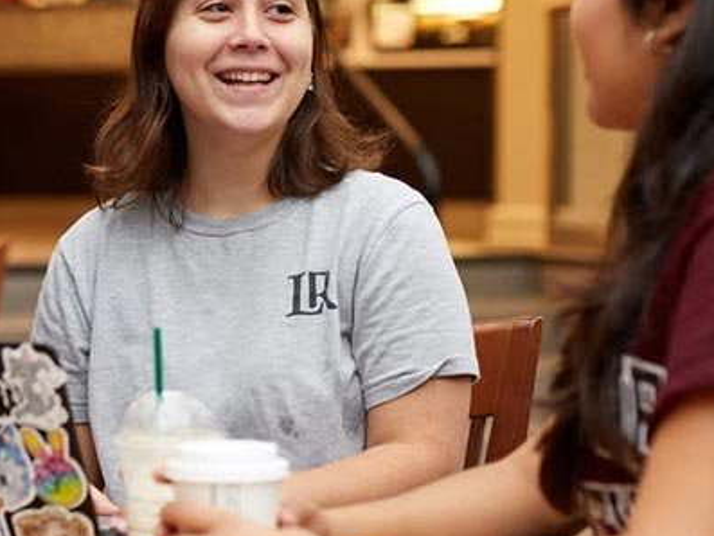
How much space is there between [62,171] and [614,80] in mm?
10680

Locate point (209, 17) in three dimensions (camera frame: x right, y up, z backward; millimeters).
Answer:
(-174, 296, -2140)

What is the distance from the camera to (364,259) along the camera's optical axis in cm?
208

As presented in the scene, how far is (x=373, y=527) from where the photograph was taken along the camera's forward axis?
1.58 metres

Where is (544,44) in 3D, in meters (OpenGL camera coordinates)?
(0.99, 1.20, -9.82)

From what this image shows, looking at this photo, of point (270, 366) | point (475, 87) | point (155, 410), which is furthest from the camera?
point (475, 87)

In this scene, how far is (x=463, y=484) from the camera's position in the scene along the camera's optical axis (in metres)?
1.66

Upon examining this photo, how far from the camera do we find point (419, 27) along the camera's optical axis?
1191cm

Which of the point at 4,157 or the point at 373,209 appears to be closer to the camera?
the point at 373,209

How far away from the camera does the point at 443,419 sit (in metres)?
2.03

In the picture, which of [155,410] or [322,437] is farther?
[322,437]

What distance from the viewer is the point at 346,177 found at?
217 cm

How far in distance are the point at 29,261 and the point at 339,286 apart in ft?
16.7

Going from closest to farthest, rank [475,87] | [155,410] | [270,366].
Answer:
[155,410]
[270,366]
[475,87]

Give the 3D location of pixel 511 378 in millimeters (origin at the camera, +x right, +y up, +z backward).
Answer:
(185, -133, -2219)

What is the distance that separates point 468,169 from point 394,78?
76cm

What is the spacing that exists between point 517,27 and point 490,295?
90.1 inches

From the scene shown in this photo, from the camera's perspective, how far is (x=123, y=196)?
7.18ft

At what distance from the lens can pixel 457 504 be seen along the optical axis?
5.36ft

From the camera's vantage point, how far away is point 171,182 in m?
2.20

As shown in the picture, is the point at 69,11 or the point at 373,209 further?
the point at 69,11

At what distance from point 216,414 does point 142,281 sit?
189mm

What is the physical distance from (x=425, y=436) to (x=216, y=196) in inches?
15.3
